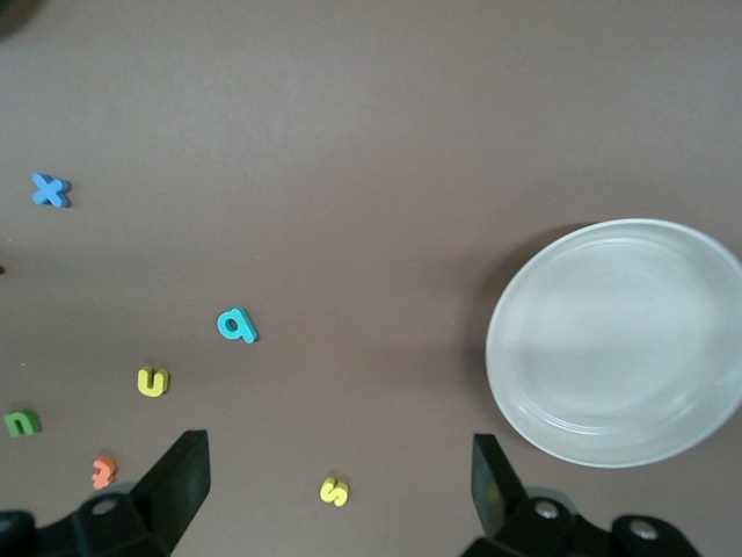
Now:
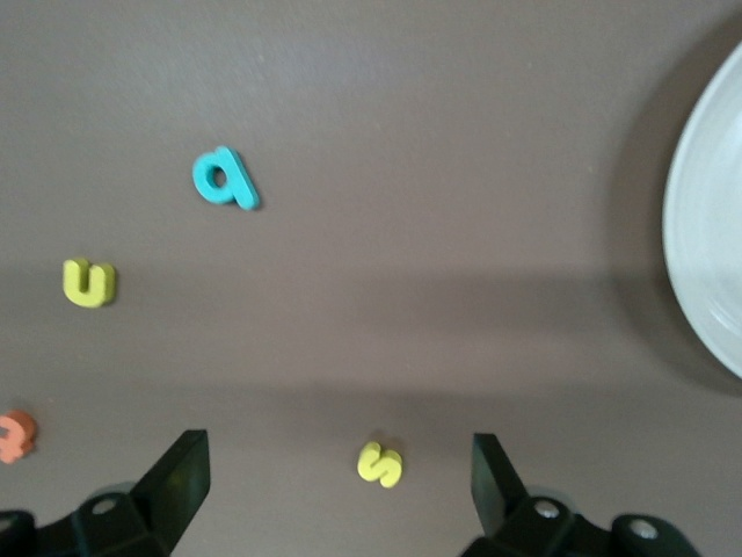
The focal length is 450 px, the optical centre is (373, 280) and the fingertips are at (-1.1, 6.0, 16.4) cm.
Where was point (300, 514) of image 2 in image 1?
[284, 523]
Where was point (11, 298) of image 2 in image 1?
[103, 390]
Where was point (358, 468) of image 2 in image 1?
[320, 494]
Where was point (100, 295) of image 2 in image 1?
[159, 389]
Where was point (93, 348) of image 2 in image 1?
[153, 420]
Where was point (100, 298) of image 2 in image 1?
[159, 391]
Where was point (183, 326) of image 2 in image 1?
[210, 407]
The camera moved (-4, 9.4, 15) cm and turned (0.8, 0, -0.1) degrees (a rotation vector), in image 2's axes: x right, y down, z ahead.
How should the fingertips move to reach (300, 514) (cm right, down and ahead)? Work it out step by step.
Same point in image 1: (284, 523)
Lens distortion: small
Without the rotation = (284, 523) rotated by (-0.8, 0, 0.1) degrees = (283, 531)
Parallax in x = 283 − 300 = -17 px
Pixels from centre = 283 − 373 = -90 px
Depth = (focal length × move right − pixels from centre × move ahead) ÷ parallax = (450 × (-4) − (-90) × 15) ÷ (-17) = (-1800 − (-1350)) ÷ (-17) = -450 ÷ (-17) = 26.5 cm
Right of the camera = (x − centre x) × depth ÷ focal length = (300 − 373) × 26.5 ÷ 450 = -4.3 cm
Down from the camera = (y − centre y) × depth ÷ focal length = (514 − 280) × 26.5 ÷ 450 = 13.8 cm
From the fingertips = (right, down, depth) − fingertips = (-4.3, 13.8, 26.5) − (-1.1, 6.0, 16.4) = (-3.2, 7.8, 10.1) cm
Would closing now pinch that exact spot? no
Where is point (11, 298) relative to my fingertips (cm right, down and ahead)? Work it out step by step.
Same point in image 1: (103, 390)
Lens distortion: small
Without the rotation = (103, 390) rotated by (-0.8, 0, 0.1) degrees = (102, 396)
Parallax in y = 396 − 298 = 98 px
Pixels from centre = 396 − 280 = 116 px
Depth = (focal length × move down − pixels from centre × move ahead) ÷ parallax = (450 × 9.4 − 116 × 15) ÷ 98 = (4230 − 1740) ÷ 98 = 2490 ÷ 98 = 25.4 cm
Right of the camera ≈ -20.7 cm
Down from the camera ≈ 1.1 cm
From the fingertips = (right, down, depth) − fingertips = (-20.7, 1.1, 25.4) − (-1.1, 6.0, 16.4) = (-19.6, -4.9, 9.0) cm
Would closing now pinch that exact spot? no
